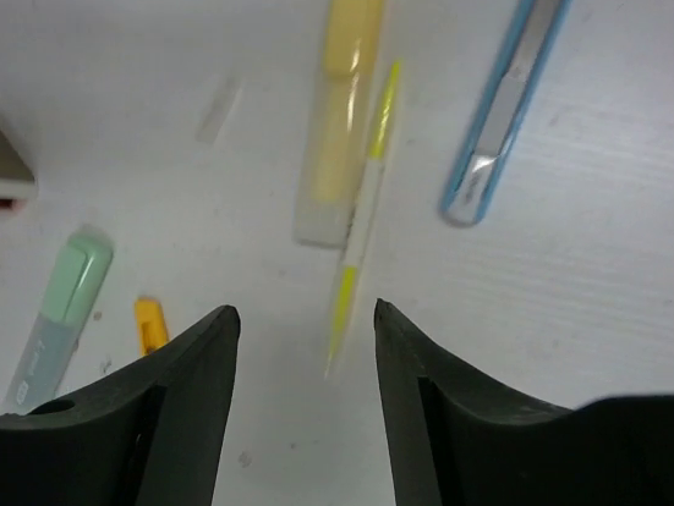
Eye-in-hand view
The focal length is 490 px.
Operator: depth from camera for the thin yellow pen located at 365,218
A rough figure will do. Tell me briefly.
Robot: 22 cm.
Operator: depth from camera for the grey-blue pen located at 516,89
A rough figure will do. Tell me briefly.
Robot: 20 cm.
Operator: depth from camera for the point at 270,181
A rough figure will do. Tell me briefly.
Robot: 23 cm.
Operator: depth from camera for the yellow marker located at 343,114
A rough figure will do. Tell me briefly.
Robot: 21 cm.
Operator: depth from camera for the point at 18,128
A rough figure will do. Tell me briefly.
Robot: 26 cm.
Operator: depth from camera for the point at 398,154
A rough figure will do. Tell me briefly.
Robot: 22 cm.
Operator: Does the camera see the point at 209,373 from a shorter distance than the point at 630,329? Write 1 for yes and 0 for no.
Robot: 1
